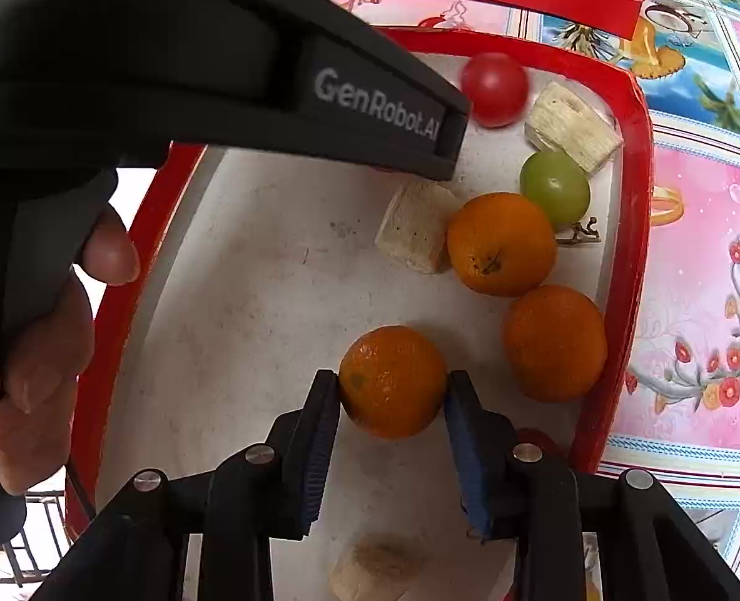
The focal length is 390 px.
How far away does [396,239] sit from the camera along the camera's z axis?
12.6 cm

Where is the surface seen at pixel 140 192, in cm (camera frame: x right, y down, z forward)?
(-15.3, -6.9, 21.5)

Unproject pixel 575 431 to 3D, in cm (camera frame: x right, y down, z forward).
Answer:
(6.7, 4.4, 10.8)

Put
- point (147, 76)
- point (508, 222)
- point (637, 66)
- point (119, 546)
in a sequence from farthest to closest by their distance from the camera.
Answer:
point (637, 66) → point (508, 222) → point (119, 546) → point (147, 76)

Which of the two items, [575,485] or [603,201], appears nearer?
[575,485]

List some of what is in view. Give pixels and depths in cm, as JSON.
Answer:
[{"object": "orange", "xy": [393, 381], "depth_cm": 10.9}]

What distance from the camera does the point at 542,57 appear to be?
0.127 meters

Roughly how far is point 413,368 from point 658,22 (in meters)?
0.252

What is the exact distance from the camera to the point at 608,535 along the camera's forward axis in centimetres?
5.9

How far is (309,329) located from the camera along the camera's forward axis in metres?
0.151

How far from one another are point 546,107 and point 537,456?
118 mm

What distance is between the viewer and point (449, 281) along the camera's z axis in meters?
0.139

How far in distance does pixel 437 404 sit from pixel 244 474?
6.2 centimetres

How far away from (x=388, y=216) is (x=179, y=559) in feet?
0.384

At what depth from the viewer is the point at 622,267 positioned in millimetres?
110

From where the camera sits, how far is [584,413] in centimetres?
10.6

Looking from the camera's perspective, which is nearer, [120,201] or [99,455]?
[99,455]

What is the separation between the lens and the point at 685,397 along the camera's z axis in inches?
4.11
